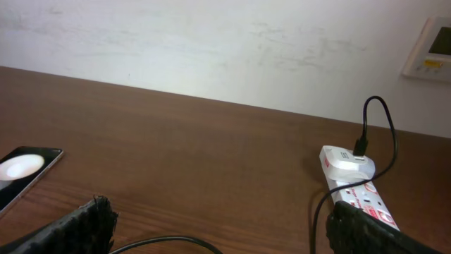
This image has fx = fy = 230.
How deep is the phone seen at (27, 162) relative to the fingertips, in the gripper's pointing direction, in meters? 0.212 m.
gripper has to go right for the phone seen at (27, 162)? No.
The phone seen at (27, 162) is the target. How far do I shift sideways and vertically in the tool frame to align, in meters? Left: 0.295 m / down: 0.119 m.
